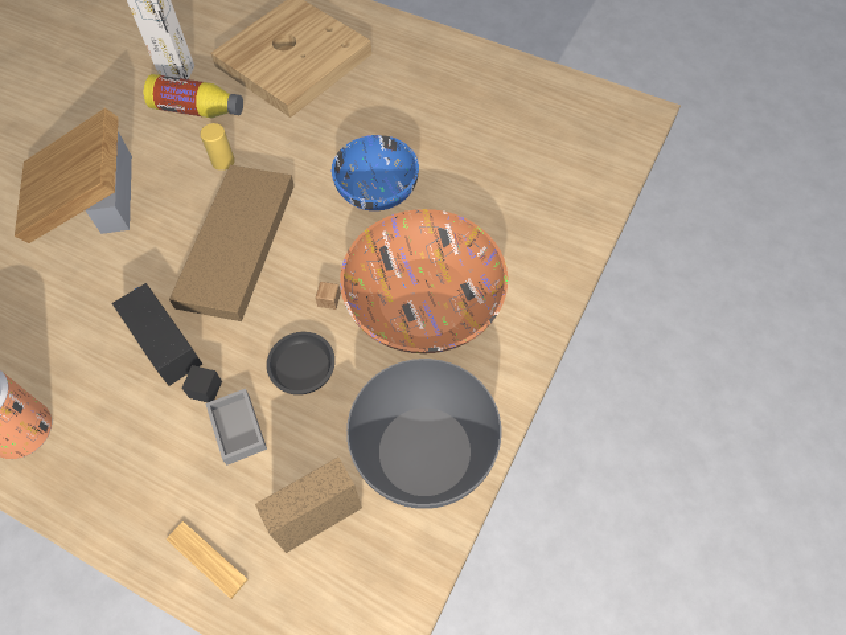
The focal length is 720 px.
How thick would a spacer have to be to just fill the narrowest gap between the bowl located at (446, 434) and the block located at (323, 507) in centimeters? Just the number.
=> 1.1
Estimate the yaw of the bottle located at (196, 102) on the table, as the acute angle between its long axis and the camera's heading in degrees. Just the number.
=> 76
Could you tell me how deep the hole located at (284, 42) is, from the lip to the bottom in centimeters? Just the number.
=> 2.3
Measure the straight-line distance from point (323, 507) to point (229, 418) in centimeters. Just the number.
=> 19.7
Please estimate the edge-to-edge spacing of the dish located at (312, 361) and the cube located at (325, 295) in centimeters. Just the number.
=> 4.5
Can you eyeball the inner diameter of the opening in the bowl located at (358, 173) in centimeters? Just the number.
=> 11.2
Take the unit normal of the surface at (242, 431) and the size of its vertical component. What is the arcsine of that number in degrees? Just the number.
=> 90
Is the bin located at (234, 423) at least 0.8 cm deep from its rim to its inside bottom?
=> Yes.
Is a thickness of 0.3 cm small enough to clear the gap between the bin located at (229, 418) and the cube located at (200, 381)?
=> Yes.
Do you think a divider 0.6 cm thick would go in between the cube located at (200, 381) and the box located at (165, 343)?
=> Yes.
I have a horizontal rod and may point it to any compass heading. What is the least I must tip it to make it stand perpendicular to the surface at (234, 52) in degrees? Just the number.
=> 90
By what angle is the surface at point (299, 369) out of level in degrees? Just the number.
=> 0
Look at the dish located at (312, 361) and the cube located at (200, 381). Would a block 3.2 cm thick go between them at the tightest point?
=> Yes.
